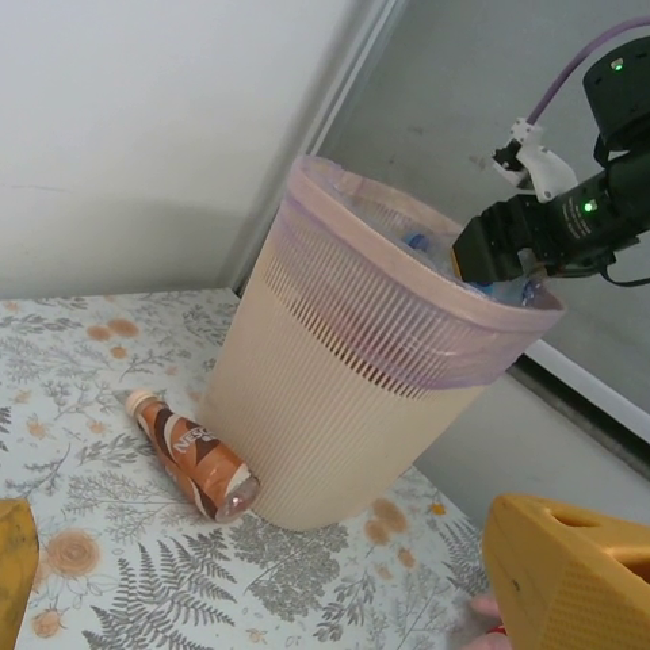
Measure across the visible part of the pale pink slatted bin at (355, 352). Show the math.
Real size ≈ 23.0 cm
Edge pixels: (246, 286), (442, 431)
Size in the image = √((442 − 246)² + (431 − 286)²) = 244 px
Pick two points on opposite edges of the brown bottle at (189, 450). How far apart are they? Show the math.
Real size ≈ 5.2 cm
Edge pixels: (168, 472), (208, 432)
Size in the image = √((208 − 168)² + (472 − 432)²) = 57 px
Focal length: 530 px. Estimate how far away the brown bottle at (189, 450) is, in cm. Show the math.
Depth = focal length × real size / size in the image = 530 × 5.2 / 57 = 48.4 cm
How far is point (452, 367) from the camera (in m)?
0.432
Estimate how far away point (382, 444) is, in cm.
48.4
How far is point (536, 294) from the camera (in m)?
0.495
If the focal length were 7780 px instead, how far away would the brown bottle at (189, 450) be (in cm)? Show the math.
Depth = focal length × real size / size in the image = 7780 × 5.2 / 57 = 709.8 cm
